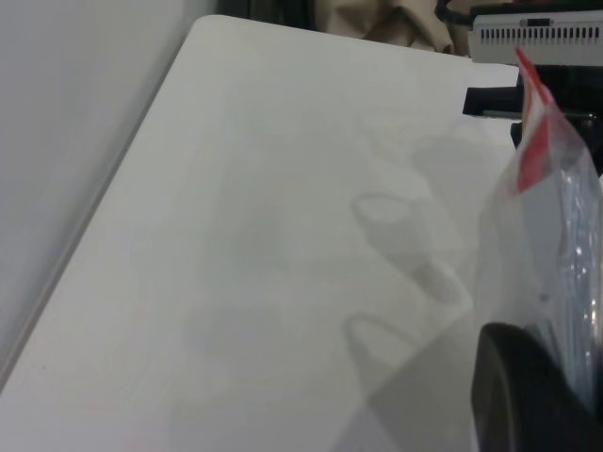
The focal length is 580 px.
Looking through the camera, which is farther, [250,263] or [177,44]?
[177,44]

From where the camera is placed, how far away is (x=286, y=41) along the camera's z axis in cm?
70.9

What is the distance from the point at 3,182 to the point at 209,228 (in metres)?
0.149

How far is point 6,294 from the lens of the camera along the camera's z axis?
1.301ft

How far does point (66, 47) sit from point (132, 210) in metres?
0.136

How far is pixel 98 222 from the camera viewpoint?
0.458 meters

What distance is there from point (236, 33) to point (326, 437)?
0.521 m

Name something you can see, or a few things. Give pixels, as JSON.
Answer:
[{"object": "bag", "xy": [556, 245]}, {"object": "white vented box", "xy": [537, 39]}]

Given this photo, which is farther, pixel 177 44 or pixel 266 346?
pixel 177 44

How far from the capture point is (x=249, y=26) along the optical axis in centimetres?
72.8

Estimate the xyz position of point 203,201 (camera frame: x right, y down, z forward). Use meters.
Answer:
(-0.088, -0.026, 0.488)

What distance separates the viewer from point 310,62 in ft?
2.223

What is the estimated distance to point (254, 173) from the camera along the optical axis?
52.4 centimetres

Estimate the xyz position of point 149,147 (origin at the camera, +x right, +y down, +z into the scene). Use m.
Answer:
(-0.147, -0.079, 0.536)

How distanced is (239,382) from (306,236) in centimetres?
14.5

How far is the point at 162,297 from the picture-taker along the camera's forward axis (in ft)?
1.354

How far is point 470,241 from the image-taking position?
1.635 feet
